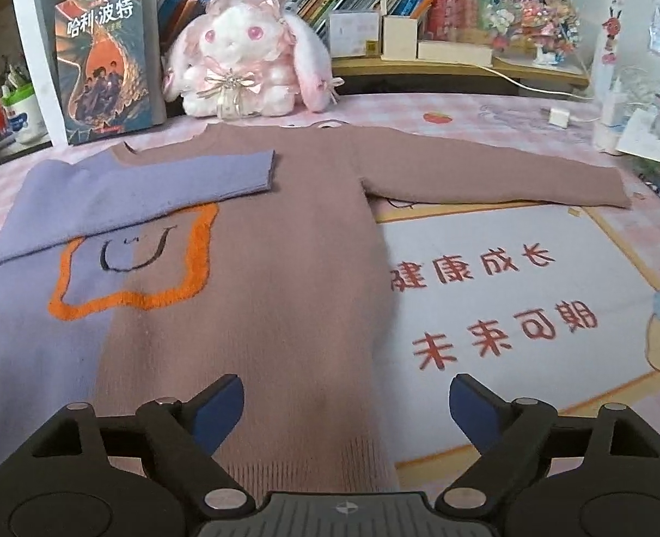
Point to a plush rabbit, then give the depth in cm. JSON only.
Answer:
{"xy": [244, 68], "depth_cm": 45.7}

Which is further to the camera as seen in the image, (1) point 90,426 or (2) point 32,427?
(2) point 32,427

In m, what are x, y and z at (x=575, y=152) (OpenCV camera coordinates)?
(0.303, -0.147, 0.424)

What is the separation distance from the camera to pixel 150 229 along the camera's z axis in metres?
0.315

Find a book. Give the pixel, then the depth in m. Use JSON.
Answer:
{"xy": [108, 62], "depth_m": 0.447}

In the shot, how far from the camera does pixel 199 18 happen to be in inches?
17.45

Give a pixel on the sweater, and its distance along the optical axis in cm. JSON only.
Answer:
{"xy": [260, 302], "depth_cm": 24.8}

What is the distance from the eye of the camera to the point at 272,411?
192 millimetres

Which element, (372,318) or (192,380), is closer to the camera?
(192,380)

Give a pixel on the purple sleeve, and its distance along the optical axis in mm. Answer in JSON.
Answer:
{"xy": [151, 182], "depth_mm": 371}

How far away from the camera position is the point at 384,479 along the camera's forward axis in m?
0.161

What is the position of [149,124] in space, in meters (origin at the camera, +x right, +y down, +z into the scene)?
(-0.245, -0.195, 0.488)

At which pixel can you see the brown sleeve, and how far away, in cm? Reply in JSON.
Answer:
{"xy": [494, 177], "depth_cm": 35.9}

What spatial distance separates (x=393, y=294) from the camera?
0.846 ft

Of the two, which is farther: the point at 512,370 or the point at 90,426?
the point at 512,370

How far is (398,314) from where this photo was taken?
24.6cm

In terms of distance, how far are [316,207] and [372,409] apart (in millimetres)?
179

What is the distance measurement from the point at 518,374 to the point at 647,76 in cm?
102.0

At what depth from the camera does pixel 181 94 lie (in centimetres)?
51.1

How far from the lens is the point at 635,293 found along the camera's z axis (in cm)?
24.7

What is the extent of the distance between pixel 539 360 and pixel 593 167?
0.946 ft

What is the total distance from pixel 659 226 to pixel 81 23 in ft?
2.495
